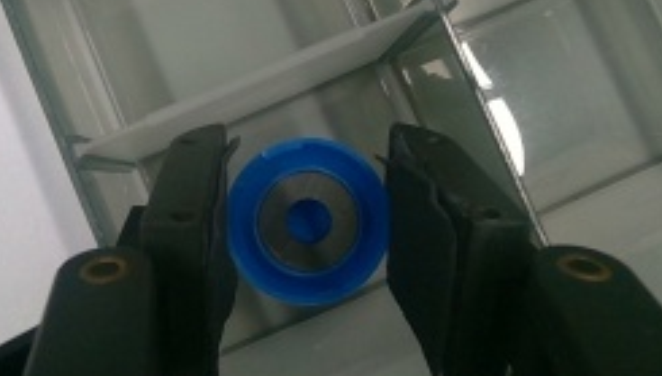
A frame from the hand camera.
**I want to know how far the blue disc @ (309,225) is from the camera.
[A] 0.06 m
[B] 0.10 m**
[B] 0.10 m

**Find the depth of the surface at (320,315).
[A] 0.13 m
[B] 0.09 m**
[A] 0.13 m

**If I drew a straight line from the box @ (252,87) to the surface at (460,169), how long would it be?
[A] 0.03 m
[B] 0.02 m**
[A] 0.03 m

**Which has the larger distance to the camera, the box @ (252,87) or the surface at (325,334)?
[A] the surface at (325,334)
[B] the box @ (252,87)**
[A] the surface at (325,334)

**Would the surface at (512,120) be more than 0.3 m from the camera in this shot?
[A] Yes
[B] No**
[B] No

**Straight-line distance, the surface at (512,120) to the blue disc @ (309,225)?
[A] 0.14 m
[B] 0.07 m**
[B] 0.07 m

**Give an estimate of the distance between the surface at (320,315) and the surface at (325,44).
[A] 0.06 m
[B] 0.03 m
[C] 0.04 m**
[A] 0.06 m

